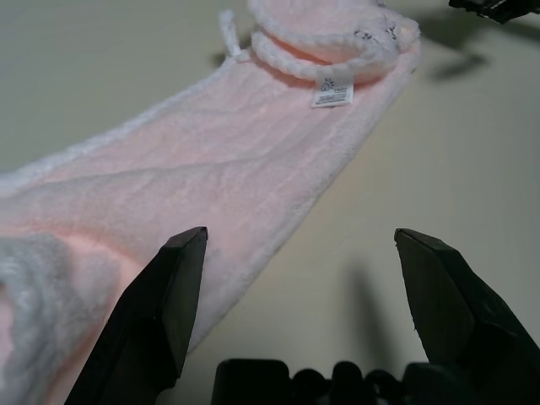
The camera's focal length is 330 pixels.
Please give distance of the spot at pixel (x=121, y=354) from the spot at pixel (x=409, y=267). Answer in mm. That's roughly 88 mm.
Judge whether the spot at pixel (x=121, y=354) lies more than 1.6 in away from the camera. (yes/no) yes
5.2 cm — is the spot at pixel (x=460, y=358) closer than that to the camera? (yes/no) no
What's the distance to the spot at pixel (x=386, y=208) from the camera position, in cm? Its depth is about 18.4 cm.
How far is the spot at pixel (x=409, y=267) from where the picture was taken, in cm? It's 11.0 cm away.
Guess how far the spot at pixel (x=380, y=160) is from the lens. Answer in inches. Maybe 8.2 in.
